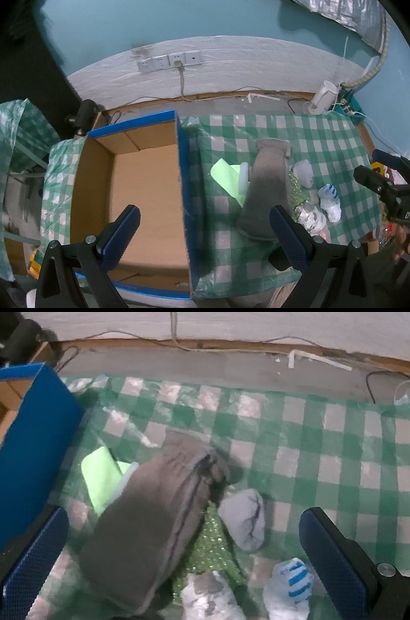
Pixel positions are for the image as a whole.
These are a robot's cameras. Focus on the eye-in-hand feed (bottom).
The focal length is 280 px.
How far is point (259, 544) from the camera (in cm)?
27.0
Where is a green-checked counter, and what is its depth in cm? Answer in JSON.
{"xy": [351, 454], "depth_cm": 31.1}
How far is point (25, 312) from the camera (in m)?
1.010
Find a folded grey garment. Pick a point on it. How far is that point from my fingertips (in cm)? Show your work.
Where the fingertips would meet: pixel (184, 507), depth ~ 12.9 cm
Folded grey garment: pixel (149, 526), depth ~ 27.4 cm
Forward = object depth - fingertip depth = 27.4 - 12.9 = 14.5 cm
Right of the fingertips ~ -3.5 cm
Down from the fingertips ~ 6.2 cm
Total distance = sqrt(forward**2 + right**2 + down**2) = sqrt(14.5**2 + (-3.5)**2 + 6.2**2) = 16.2 cm
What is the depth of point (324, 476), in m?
0.310
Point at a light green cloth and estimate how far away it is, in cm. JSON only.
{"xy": [101, 476], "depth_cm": 34.2}
